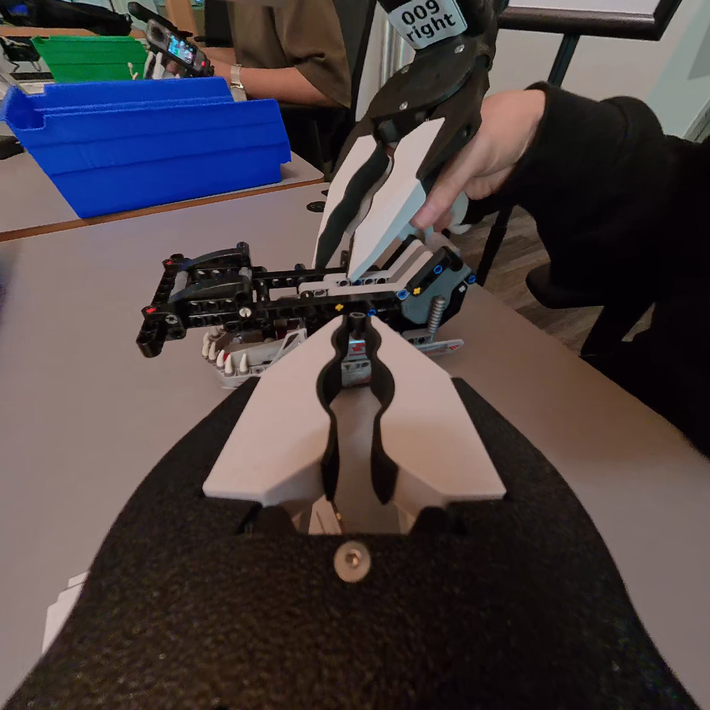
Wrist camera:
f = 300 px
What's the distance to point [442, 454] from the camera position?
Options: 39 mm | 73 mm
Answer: 73 mm
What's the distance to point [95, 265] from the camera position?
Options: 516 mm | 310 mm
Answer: 310 mm
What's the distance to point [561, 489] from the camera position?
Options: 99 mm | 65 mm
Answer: 65 mm
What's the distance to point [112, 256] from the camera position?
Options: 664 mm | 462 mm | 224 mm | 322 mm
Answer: 322 mm
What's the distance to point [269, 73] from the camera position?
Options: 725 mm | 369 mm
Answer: 725 mm
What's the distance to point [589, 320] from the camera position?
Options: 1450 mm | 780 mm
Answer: 1450 mm
